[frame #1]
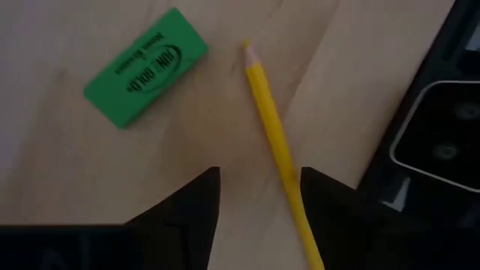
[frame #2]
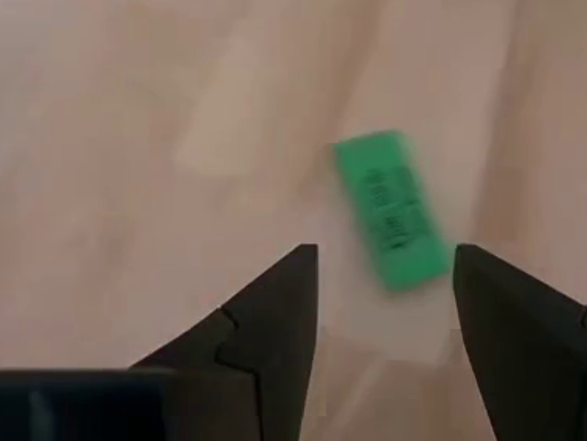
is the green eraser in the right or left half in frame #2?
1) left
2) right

2

